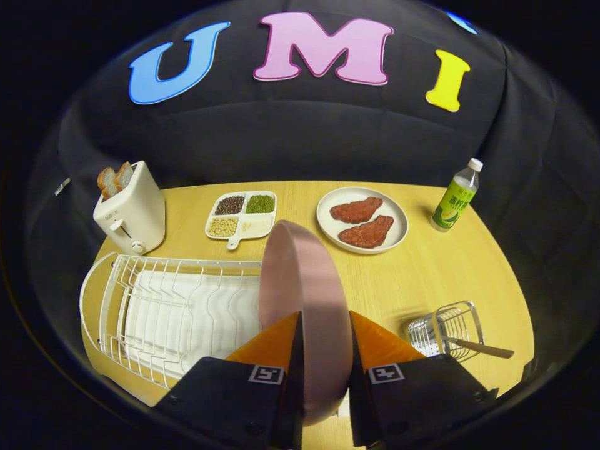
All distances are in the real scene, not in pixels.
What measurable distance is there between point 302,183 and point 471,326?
1.819ft

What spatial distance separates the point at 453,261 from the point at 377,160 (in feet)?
1.36

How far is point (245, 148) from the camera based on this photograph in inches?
20.73

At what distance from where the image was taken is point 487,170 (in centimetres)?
57.0

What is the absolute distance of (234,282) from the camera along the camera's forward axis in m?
0.32

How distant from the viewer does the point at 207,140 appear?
19.20 inches

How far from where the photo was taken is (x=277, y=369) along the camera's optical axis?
0.209 feet

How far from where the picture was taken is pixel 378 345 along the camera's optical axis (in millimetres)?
82

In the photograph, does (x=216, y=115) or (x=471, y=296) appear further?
(x=216, y=115)

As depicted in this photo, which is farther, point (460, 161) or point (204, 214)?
point (460, 161)

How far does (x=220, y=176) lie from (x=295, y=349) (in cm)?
60.5

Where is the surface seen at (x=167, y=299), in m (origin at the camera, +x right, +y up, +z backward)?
(-0.247, -0.146, -0.290)

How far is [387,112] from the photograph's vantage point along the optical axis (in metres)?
0.46

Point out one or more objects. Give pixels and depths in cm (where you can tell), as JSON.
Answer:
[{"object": "wooden handle", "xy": [481, 348]}, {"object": "cream toaster", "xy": [131, 212]}, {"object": "pink plate", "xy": [303, 287]}, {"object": "white wire dish rack", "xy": [172, 306]}, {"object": "green-labelled bottle", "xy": [455, 197], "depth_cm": 33.5}, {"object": "small wire basket", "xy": [444, 328]}]

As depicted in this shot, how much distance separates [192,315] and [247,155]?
476 mm

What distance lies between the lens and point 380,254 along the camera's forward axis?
0.37 meters

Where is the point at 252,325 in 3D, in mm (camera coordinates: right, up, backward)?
(-76, -170, -265)

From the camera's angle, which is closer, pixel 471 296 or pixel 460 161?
pixel 471 296
